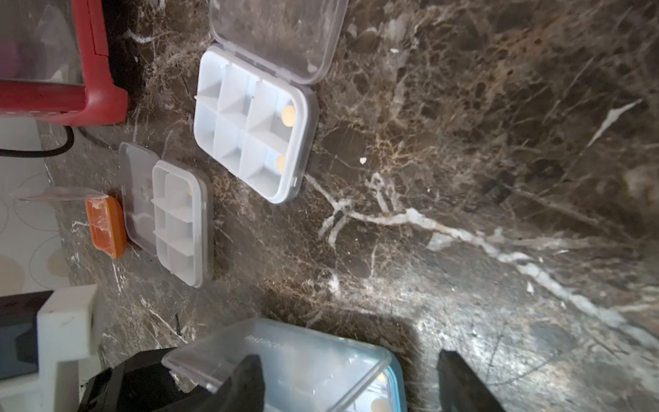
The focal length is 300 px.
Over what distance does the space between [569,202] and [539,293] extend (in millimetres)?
38

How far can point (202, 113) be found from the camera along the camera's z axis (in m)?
0.211

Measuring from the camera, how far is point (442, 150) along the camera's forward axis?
134 millimetres

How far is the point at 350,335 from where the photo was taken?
0.623ft

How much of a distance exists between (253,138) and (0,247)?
641 millimetres

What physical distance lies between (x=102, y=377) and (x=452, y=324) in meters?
0.244

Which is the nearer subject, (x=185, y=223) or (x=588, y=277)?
(x=588, y=277)

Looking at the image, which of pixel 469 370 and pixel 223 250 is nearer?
pixel 469 370

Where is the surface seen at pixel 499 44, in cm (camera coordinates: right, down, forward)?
(6.8, -6.0, 11.2)

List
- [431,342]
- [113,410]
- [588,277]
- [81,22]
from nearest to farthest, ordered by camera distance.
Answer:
[588,277] → [431,342] → [113,410] → [81,22]

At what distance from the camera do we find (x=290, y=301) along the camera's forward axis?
0.218m

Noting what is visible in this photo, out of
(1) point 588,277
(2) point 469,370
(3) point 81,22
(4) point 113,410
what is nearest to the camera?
(2) point 469,370

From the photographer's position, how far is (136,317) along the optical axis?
409mm

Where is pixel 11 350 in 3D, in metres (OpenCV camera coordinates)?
(-0.151, 0.064, 0.156)

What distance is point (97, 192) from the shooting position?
1.199 ft

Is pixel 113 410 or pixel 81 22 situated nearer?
pixel 113 410

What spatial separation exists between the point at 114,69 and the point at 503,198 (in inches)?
14.30

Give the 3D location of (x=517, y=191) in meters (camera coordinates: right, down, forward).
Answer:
(0.078, -0.006, 0.118)

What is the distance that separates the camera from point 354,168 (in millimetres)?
164

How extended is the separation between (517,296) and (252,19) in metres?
0.204

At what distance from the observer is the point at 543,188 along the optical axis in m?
0.112

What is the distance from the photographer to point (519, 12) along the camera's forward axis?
10.6 centimetres

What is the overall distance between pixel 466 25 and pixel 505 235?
0.084 metres
